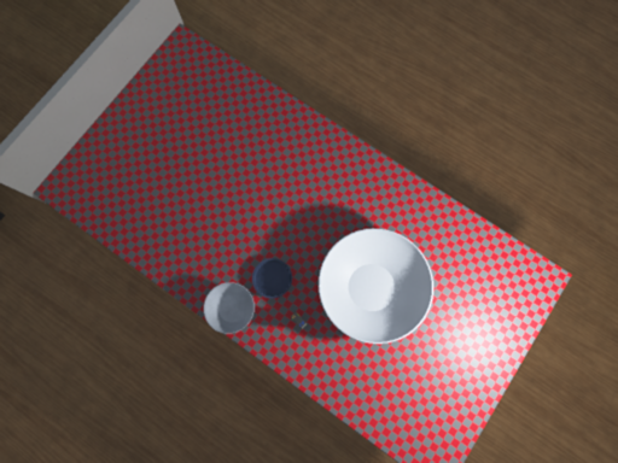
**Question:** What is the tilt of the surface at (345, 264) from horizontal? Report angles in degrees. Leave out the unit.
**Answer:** 38

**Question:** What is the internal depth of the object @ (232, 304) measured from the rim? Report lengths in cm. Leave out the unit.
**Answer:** 4.3

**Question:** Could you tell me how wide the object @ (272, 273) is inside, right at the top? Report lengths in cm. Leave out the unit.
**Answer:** 8.6

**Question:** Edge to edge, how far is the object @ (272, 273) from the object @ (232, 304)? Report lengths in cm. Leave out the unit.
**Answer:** 2.1

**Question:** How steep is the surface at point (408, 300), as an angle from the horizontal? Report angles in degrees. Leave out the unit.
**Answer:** 40

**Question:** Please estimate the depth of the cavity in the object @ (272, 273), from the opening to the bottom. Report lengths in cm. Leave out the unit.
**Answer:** 1.4

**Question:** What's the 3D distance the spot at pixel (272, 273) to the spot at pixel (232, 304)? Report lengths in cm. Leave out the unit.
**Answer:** 11.9

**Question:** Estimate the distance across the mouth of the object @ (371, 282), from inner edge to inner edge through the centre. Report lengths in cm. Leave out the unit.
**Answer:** 25.0

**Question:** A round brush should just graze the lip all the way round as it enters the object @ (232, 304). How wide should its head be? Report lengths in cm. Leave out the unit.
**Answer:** 11.2

